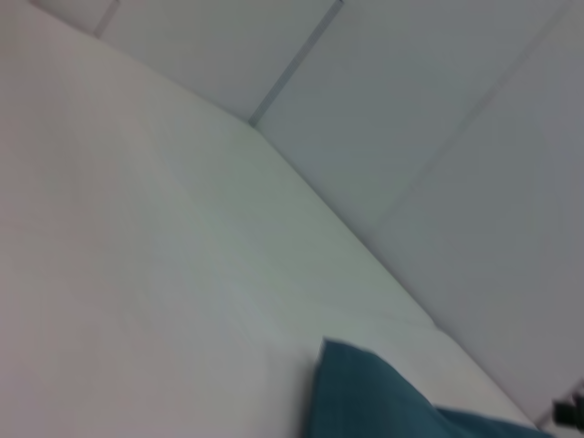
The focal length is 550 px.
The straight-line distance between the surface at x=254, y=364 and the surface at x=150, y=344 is 0.09 metres.
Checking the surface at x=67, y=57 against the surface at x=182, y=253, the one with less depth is the surface at x=182, y=253.
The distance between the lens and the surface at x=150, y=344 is 0.33 metres.
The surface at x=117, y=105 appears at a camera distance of 0.68 metres.
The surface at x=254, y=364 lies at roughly 0.39 metres from the camera.
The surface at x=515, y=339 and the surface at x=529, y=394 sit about 0.08 metres from each other.
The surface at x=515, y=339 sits 0.80 metres from the camera.
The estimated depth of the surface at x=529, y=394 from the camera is 0.77 metres.
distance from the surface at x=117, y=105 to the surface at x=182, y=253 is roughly 0.30 metres
